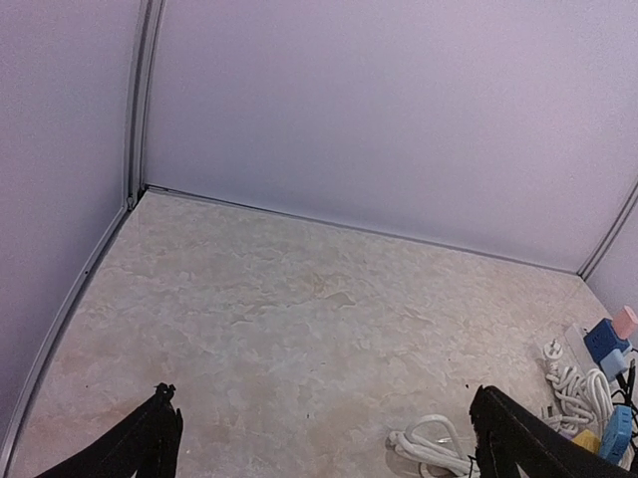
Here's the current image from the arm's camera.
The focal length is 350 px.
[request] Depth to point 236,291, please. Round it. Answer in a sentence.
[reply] The scene depth at point 236,291 is 44 centimetres.
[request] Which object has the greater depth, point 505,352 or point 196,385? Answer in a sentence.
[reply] Of point 505,352 and point 196,385, the one sitting further away is point 505,352.
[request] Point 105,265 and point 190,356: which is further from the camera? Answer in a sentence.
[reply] Of point 105,265 and point 190,356, the one sitting further away is point 105,265.
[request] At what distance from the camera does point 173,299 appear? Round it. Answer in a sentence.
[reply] The distance between the lens and point 173,299 is 40 centimetres.
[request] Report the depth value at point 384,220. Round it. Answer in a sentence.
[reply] Measured from the camera, point 384,220 is 70 centimetres away.
